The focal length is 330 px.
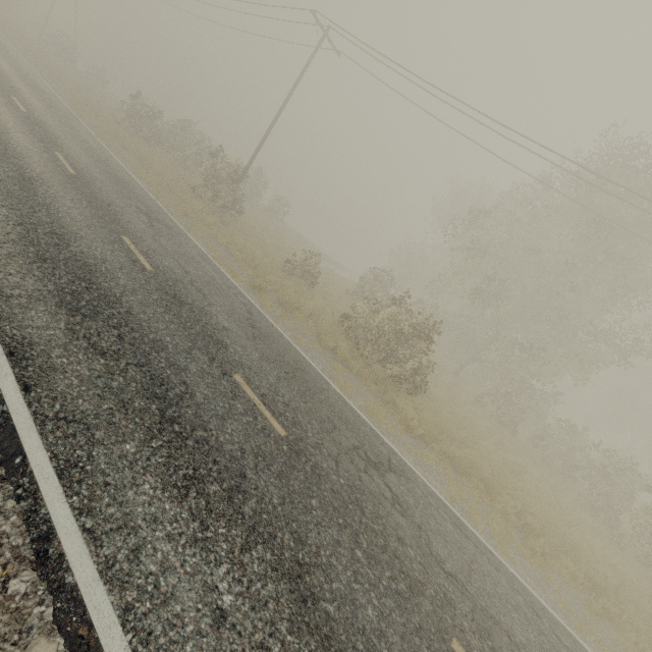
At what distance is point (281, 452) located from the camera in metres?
6.07

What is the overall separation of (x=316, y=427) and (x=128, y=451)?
395cm

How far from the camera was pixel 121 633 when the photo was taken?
302 cm

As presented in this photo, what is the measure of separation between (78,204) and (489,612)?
1388 centimetres

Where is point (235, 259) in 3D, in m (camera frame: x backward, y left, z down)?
(-15.19, 4.20, -3.11)

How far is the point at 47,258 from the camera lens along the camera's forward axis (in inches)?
264

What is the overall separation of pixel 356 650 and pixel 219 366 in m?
5.16

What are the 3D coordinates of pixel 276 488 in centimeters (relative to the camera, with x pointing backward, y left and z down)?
(-532, 81, 265)

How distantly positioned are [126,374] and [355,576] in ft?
15.7

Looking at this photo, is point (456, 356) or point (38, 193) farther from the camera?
point (456, 356)

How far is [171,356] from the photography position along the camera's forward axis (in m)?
6.46

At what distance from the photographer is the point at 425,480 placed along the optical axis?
870 cm

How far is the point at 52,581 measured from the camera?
310 cm

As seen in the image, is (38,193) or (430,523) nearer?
(430,523)

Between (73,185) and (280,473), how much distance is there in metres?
11.1

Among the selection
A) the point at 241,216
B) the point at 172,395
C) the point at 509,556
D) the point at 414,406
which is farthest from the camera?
the point at 241,216

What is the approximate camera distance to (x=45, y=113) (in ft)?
49.6

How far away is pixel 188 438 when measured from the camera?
5125mm

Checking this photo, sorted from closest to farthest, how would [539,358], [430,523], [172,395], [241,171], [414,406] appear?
[172,395], [430,523], [414,406], [539,358], [241,171]

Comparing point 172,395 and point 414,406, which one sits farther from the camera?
point 414,406

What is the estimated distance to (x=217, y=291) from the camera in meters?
10.4

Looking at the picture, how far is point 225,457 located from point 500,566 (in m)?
6.94
